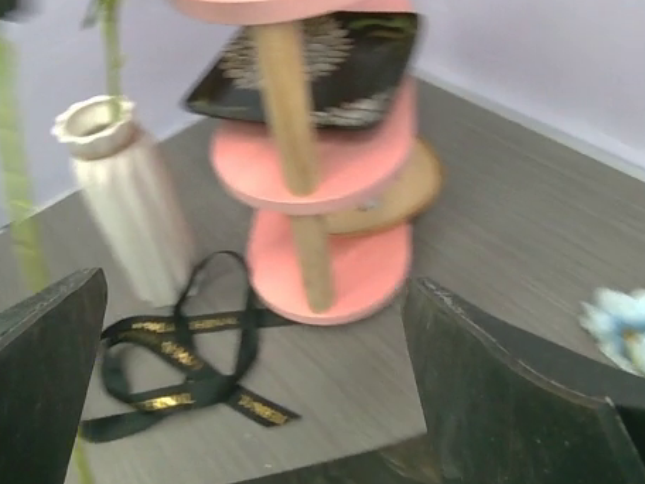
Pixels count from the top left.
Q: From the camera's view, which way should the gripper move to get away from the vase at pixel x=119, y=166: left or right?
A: Right
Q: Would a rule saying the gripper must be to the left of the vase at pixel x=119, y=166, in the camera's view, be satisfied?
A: No
